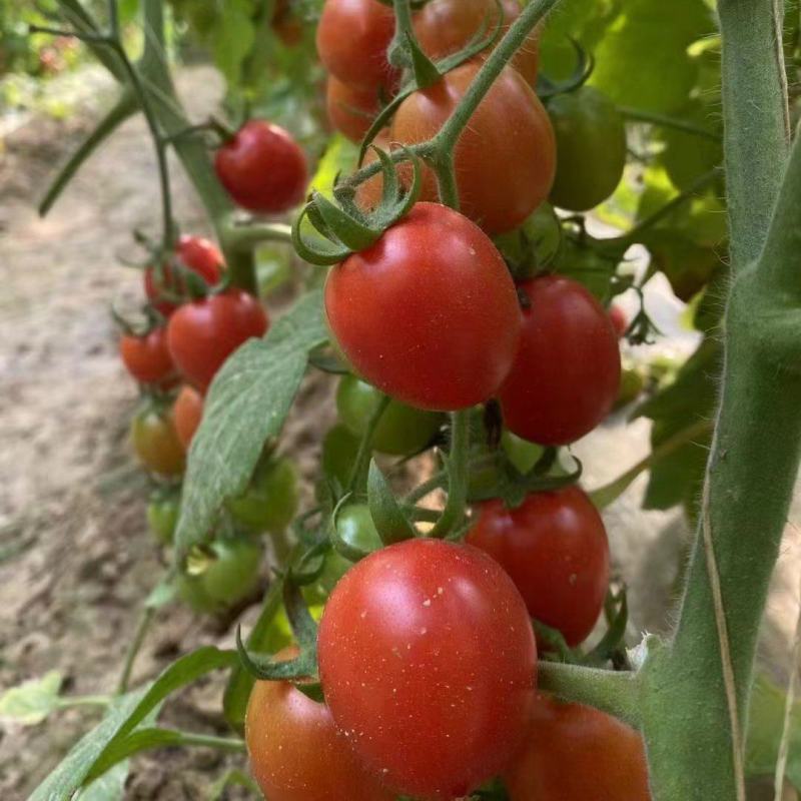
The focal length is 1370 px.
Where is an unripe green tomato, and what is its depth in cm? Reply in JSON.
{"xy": [586, 148], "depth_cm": 35.0}
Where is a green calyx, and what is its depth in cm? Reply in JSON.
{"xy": [350, 218], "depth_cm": 25.8}
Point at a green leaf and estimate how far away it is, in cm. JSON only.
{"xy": [245, 417], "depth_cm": 35.1}
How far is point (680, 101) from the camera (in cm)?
46.6
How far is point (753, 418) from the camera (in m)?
0.244
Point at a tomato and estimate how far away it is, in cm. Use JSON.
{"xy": [428, 311], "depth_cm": 25.8}
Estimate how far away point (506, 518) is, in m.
0.316
